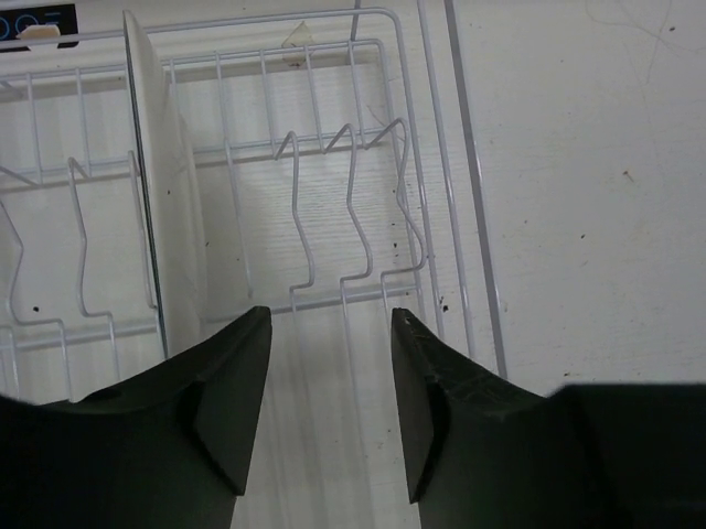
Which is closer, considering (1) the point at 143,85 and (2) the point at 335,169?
(1) the point at 143,85

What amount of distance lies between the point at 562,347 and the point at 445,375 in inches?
10.98

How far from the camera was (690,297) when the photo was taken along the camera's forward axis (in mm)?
330

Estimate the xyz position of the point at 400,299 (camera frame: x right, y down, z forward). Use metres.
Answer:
(0.041, 0.022, 0.316)

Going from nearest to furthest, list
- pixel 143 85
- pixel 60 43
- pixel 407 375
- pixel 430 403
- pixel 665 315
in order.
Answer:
pixel 430 403, pixel 407 375, pixel 143 85, pixel 60 43, pixel 665 315

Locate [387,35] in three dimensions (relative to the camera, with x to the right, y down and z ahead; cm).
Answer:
(3.2, -17.2, 31.8)

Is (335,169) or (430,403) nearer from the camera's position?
(430,403)

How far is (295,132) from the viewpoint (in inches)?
12.29

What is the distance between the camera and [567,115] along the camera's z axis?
0.33 meters

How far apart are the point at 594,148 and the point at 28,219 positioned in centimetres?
41.5

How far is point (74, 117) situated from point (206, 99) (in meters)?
0.09

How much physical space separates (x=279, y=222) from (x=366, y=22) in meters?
0.16

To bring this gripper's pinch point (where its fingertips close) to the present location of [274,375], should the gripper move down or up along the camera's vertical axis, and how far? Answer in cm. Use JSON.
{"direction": "down", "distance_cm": 5.9}

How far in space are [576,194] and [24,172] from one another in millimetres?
399

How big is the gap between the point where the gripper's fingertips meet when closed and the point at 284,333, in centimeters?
16.7

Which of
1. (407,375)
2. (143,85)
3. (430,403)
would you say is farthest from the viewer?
(143,85)

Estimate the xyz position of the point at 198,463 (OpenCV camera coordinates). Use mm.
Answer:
(-28, 37, 81)

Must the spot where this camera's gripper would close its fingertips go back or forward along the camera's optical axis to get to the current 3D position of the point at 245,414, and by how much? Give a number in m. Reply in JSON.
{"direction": "back", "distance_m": 0.034}

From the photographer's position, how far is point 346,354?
31.2 centimetres

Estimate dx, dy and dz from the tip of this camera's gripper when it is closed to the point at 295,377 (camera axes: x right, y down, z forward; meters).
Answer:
(-0.030, 0.061, 0.159)

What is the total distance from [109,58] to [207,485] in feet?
1.06

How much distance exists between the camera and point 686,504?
0.03 m

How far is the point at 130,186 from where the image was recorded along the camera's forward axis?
0.30 meters

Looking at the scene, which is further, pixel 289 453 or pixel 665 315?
pixel 665 315

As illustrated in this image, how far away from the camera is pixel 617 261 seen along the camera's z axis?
327 mm

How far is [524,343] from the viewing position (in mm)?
321

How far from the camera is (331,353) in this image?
0.31m
